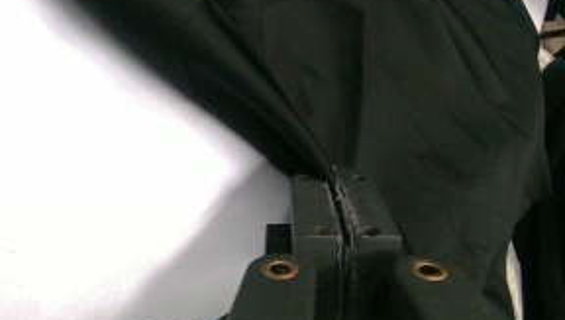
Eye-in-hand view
measured depth of the spot at pixel [558, 91]: 331 mm
dist the spot at pixel [534, 287] to the spot at pixel [558, 191]: 68 mm
the spot at pixel [564, 224] → the spot at pixel [469, 315] length: 253 mm
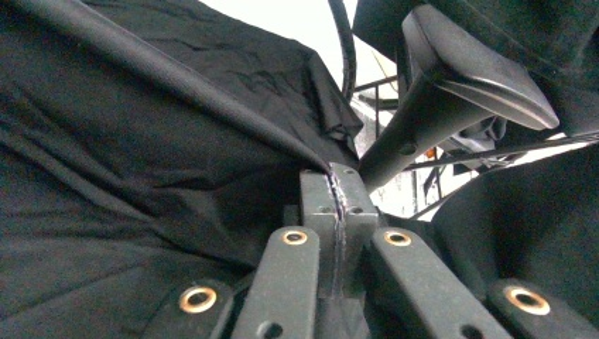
measured depth of the spot at pixel [414, 149]: 414 mm
dist the spot at pixel [523, 139] to the spot at pixel [387, 175]: 659 mm
the spot at pixel [442, 82] → the spot at pixel [324, 102] length: 117 mm
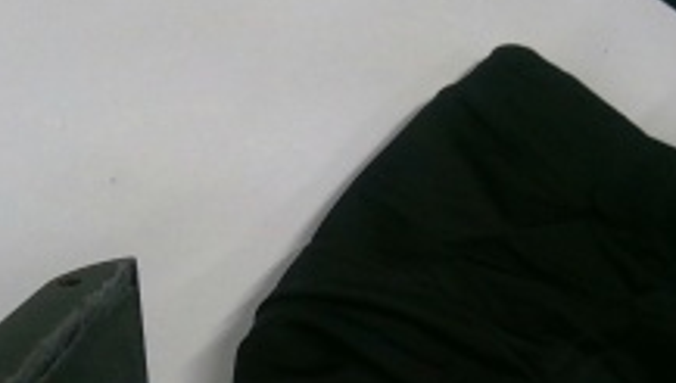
measured depth of the spot at pixel [571, 166]: 236 mm
dist the spot at pixel [38, 197] to the spot at pixel [671, 35]: 367 mm
the spot at pixel [633, 169] → the spot at pixel [263, 372] length: 168 mm
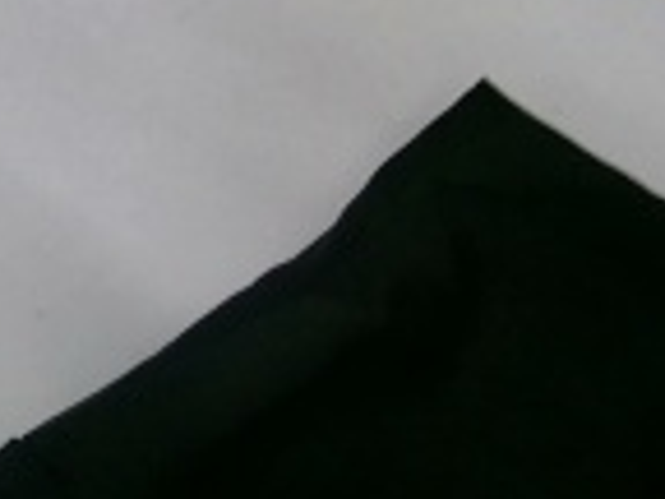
measured depth of the spot at pixel [154, 265]: 179 mm
dist the spot at pixel [551, 103] to the spot at pixel [561, 321]: 46 mm
the spot at pixel [413, 122] → the spot at pixel [436, 80] length: 11 mm
